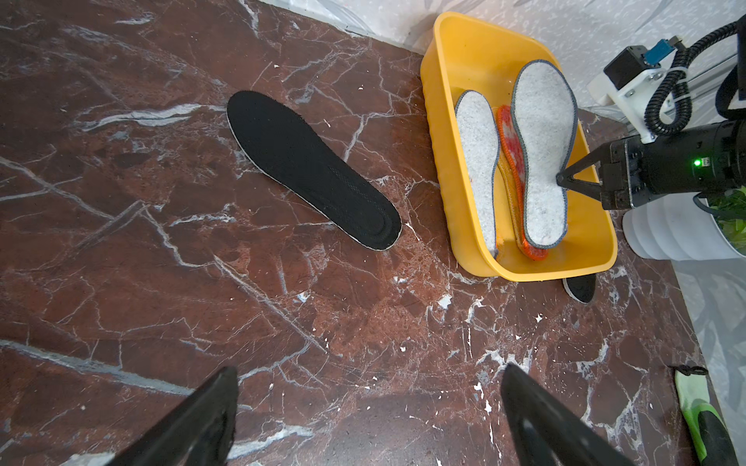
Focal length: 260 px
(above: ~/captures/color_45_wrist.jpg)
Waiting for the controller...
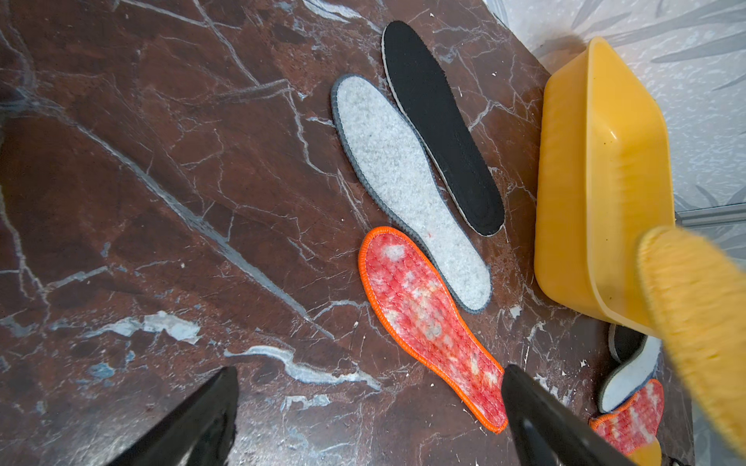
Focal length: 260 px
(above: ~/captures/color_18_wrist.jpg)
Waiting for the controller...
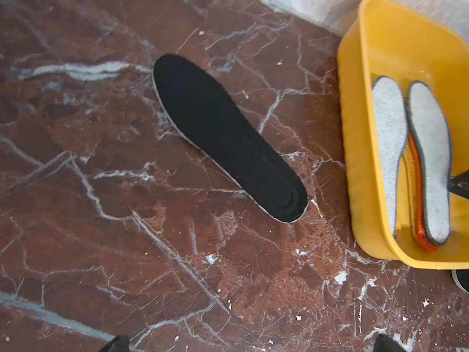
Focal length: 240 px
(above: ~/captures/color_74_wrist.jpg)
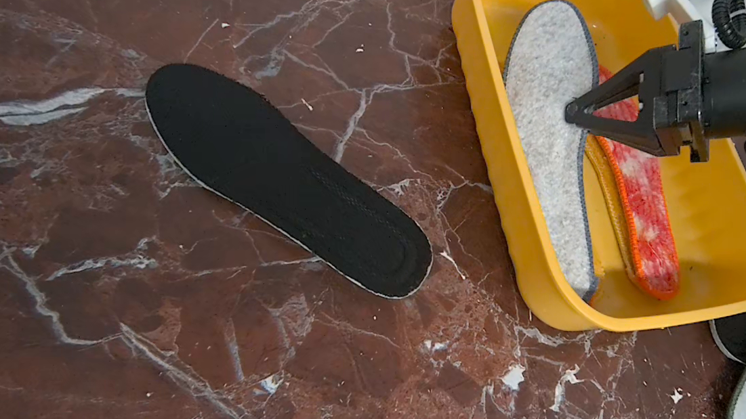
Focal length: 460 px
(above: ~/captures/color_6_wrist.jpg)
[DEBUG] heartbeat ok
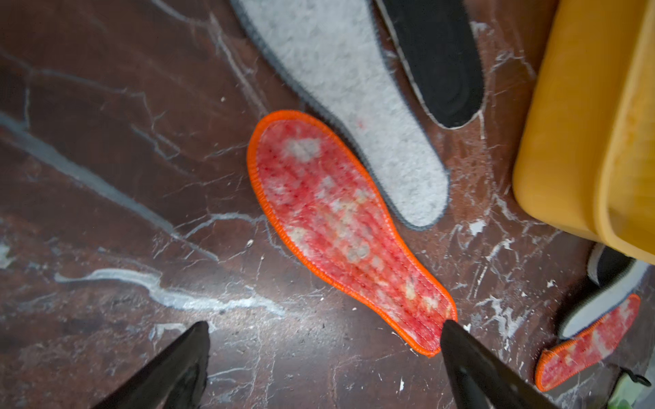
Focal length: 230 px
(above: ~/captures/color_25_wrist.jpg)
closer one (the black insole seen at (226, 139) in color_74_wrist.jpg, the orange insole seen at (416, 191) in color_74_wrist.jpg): The black insole
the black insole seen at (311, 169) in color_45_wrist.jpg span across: 6.7 cm
